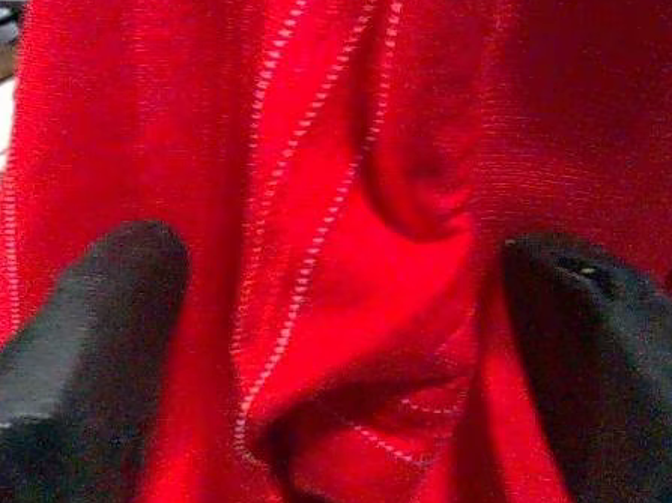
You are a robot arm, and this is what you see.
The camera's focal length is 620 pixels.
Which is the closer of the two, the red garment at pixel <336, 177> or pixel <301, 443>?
The red garment at pixel <336, 177>.
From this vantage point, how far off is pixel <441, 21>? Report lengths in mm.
About 76 mm.
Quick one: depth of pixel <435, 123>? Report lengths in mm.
About 83 mm.
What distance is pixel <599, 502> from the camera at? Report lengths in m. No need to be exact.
About 0.07 m.
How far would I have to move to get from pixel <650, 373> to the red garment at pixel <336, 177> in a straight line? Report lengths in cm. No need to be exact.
About 4 cm.
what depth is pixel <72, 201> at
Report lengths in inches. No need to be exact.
About 4 in.
